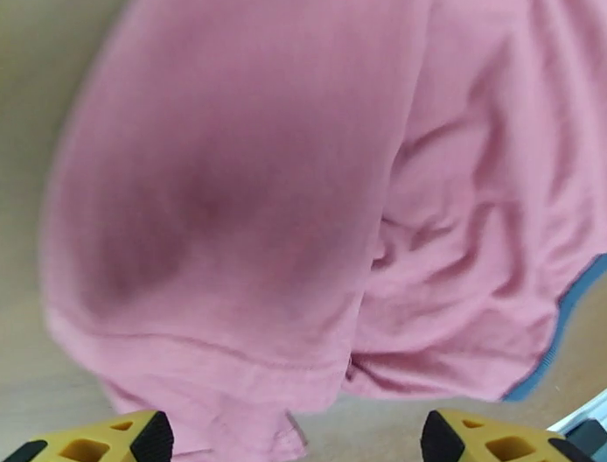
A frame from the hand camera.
**Range to point <1, 162>? I need it in inches. Format: JSON**
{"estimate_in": 5.9}

**Camera-to-point <464, 101> range? I need it in inches. Format: JSON**
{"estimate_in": 5.7}

**Tell me the distance from the viewpoint to point <81, 65>. I need it in inches. Format: JSON**
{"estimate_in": 5.5}

**In terms of distance to the camera, which is greater: point <63, 52> or point <505, 325>? Format: JSON**
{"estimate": "point <505, 325>"}

